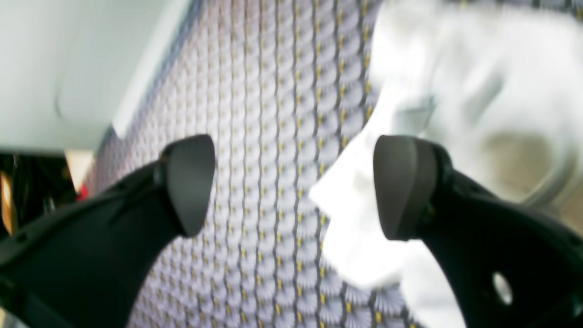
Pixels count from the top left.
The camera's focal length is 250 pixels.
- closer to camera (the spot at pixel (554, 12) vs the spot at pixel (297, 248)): spot at pixel (554, 12)
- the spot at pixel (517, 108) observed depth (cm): 16.6
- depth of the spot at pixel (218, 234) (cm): 34.1
